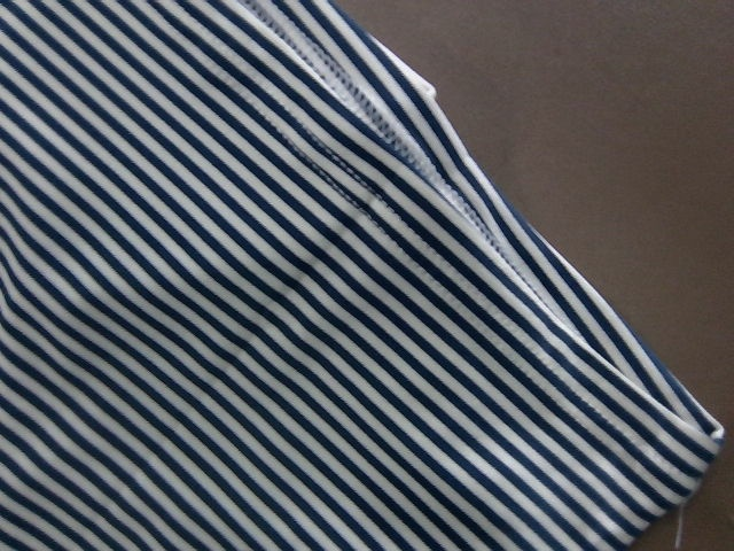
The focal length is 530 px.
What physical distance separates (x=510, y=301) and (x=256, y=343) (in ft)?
0.261

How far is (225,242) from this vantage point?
0.533 feet

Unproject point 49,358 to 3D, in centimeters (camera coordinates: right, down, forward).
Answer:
(-10.1, 2.7, 16.7)

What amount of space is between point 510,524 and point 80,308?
0.482ft

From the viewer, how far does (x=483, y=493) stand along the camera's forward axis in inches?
6.32

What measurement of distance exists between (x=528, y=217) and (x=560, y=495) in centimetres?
8.5

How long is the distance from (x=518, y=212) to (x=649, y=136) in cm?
4.8

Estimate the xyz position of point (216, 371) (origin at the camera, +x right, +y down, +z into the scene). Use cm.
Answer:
(-4.8, 3.1, 16.6)

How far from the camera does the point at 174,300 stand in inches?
6.45

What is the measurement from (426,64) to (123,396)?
0.142 meters

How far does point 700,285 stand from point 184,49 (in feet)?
0.582

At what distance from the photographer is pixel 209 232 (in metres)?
0.163

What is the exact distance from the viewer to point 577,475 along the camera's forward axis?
0.526 feet

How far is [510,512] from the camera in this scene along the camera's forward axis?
160 millimetres

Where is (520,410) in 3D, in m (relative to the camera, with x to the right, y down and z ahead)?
(0.046, 0.042, 0.162)

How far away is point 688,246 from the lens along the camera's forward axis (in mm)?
165

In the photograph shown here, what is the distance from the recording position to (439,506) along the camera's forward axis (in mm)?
161

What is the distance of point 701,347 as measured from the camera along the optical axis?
16.3 centimetres
